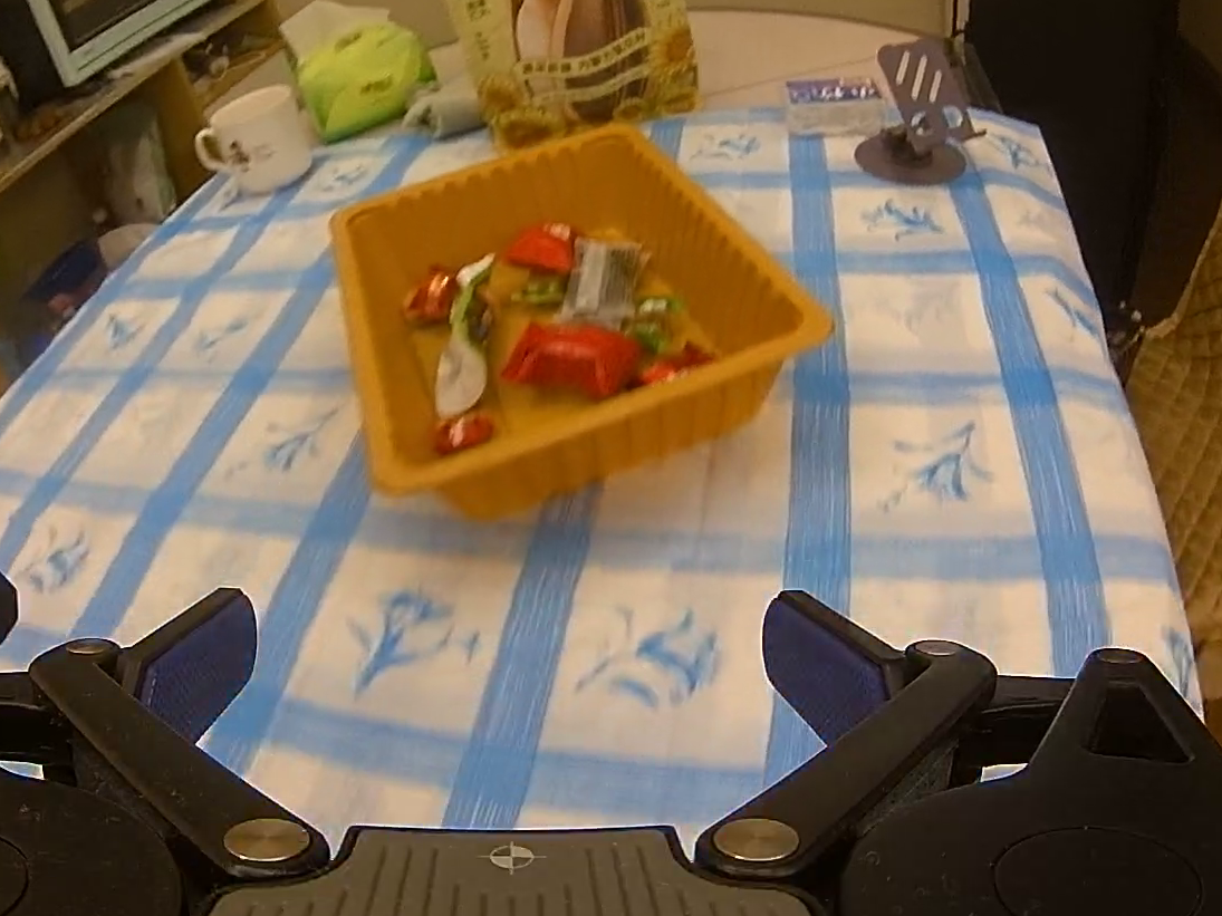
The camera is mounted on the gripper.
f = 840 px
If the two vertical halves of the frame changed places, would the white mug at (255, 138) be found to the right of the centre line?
yes
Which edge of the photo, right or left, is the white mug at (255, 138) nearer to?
left
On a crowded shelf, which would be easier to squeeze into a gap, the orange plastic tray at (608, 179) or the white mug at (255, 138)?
the white mug
